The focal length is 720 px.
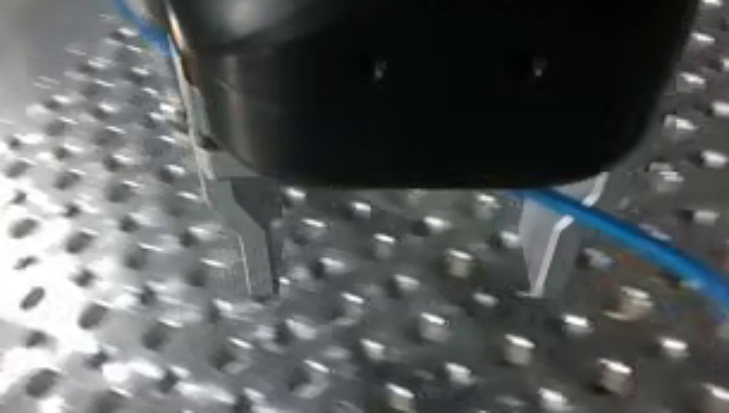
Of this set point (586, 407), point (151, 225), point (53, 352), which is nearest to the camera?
point (586, 407)

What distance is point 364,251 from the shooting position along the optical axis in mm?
183

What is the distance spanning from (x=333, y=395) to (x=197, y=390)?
3.2 centimetres

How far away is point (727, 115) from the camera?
0.198 metres

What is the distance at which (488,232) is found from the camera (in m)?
0.182

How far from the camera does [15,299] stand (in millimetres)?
189

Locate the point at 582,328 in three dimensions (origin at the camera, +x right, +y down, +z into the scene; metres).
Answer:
(0.048, 0.027, 0.159)

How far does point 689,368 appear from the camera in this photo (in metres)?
0.149

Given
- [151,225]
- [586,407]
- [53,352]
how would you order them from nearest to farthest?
[586,407] < [53,352] < [151,225]

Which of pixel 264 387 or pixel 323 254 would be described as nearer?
pixel 264 387

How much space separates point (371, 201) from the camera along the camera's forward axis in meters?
0.194

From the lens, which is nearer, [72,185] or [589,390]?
[589,390]

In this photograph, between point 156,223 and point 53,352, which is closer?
point 53,352

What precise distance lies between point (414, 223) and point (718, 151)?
3.13 inches

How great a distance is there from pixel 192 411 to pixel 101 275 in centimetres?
5.2

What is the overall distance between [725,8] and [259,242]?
170 millimetres

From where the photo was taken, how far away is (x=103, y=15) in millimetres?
283

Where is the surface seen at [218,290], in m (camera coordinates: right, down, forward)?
(-0.037, 0.021, 0.181)

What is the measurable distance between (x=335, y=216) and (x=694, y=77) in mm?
109

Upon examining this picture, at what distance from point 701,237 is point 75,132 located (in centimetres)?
18.6

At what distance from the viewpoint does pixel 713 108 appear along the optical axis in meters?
0.200

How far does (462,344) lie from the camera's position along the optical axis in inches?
6.32

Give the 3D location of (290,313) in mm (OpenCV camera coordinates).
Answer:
(-18, 26, 173)
